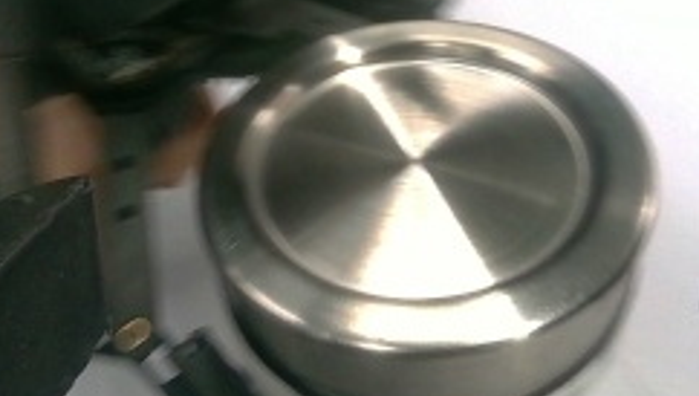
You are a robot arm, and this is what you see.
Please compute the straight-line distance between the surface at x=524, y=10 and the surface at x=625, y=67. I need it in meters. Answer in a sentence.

The Euclidean distance from the surface at x=524, y=10 to the surface at x=625, y=67 measures 0.067 m.

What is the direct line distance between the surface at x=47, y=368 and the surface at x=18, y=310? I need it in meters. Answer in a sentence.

From the surface at x=47, y=368 to the surface at x=18, y=310 it is 0.011 m.

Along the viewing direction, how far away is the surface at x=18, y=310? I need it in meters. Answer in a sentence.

The distance from the camera to the surface at x=18, y=310 is 0.069 m.

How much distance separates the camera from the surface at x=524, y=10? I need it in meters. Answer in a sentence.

The surface at x=524, y=10 has a depth from the camera of 0.345 m.

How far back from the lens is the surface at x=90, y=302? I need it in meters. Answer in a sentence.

Looking through the camera, the surface at x=90, y=302 is about 0.086 m away.

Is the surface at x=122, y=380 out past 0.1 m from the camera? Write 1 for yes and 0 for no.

1

